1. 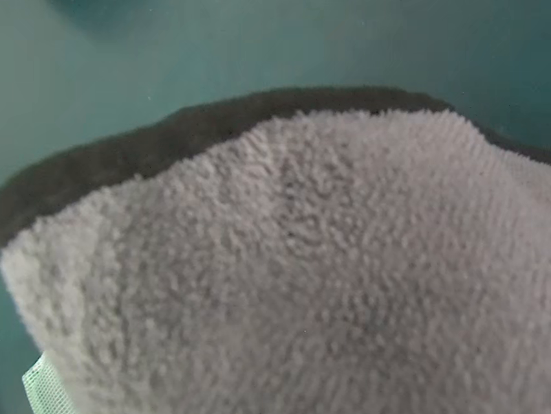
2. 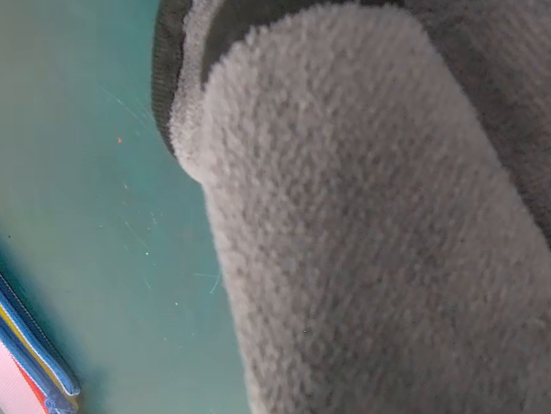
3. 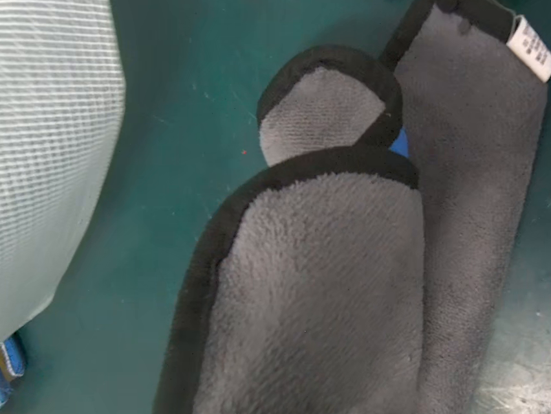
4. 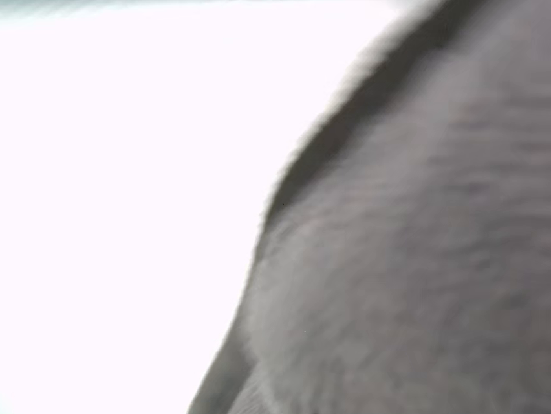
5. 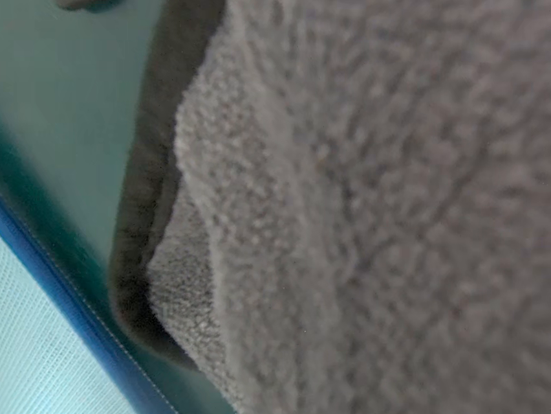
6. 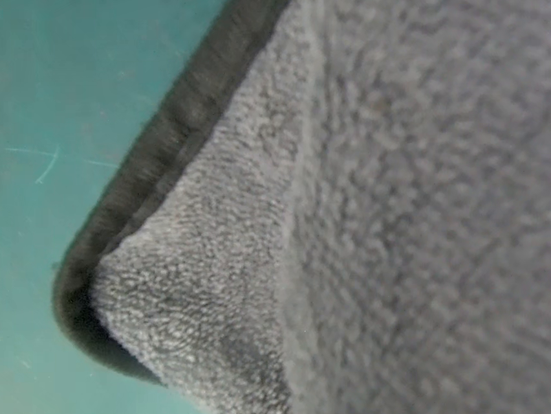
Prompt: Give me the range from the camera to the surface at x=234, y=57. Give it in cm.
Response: 9.5cm

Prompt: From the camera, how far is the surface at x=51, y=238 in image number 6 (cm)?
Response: 16.3cm

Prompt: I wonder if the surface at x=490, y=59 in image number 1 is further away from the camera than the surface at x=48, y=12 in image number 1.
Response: no

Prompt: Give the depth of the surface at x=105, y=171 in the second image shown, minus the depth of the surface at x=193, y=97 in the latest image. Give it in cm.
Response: 13.6cm

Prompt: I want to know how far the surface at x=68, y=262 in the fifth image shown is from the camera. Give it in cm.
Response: 20.4cm

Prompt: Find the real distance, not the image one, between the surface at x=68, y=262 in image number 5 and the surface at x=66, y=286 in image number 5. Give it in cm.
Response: 0.9cm

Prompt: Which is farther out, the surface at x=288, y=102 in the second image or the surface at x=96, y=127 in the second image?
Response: the surface at x=96, y=127 in the second image

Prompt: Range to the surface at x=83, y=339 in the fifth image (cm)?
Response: 19.9cm

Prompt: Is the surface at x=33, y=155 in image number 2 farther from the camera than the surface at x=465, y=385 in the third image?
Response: yes

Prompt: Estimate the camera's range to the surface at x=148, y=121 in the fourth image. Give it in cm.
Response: 12.2cm

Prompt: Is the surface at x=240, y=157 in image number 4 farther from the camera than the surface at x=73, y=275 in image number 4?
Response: no

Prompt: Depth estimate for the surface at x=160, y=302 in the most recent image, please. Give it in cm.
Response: 10.4cm

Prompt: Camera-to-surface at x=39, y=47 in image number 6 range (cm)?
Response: 13.9cm

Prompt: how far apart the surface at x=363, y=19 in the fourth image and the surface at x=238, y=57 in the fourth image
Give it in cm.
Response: 3.0cm

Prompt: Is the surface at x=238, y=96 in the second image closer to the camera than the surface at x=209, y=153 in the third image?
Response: yes

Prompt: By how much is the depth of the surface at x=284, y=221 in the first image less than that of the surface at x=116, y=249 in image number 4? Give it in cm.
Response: 7.4cm

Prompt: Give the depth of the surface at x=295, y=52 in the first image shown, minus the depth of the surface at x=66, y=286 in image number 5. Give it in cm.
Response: 10.9cm

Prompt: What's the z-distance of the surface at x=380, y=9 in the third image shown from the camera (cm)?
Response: 20.9cm

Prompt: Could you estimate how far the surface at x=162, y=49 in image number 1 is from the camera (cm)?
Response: 37.4cm

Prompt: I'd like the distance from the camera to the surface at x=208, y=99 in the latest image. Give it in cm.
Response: 9.9cm

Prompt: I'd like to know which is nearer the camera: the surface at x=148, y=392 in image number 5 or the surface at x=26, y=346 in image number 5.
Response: the surface at x=148, y=392 in image number 5

